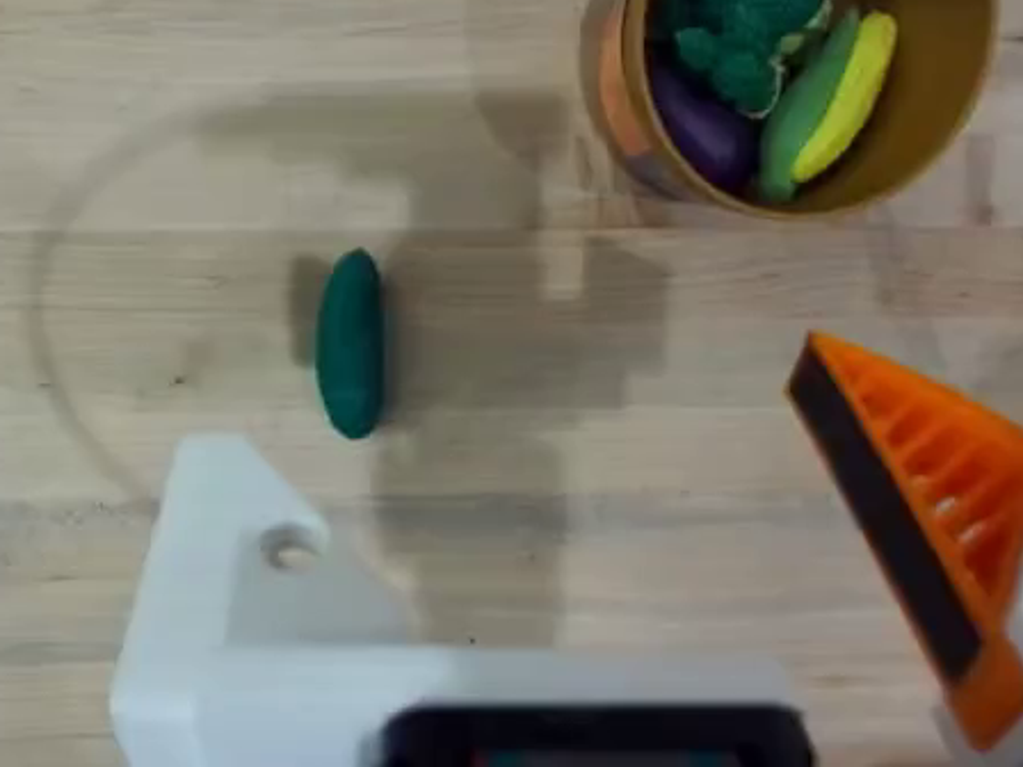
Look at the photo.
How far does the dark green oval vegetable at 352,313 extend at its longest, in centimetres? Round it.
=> 9cm
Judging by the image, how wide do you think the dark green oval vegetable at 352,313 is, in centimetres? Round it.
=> 3cm
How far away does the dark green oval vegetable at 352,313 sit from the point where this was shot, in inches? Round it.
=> 15in
